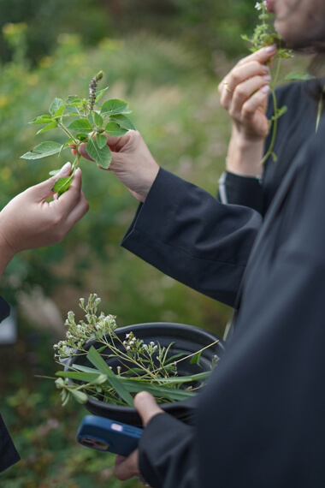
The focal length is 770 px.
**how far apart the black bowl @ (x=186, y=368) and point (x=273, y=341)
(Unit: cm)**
35 cm.

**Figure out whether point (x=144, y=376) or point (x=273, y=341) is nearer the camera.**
Point (x=273, y=341).

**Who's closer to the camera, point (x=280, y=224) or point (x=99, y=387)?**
Point (x=280, y=224).

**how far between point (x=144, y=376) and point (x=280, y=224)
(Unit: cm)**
35 cm.

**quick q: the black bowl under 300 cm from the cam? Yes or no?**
Yes.

